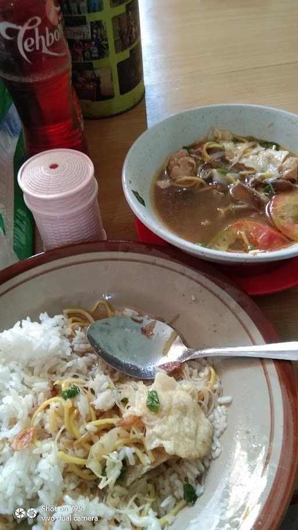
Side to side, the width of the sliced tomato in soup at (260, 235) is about 0.044 metres.
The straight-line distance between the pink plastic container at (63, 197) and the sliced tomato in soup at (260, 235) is 0.158 metres.
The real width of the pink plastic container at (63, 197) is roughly 0.053 metres.
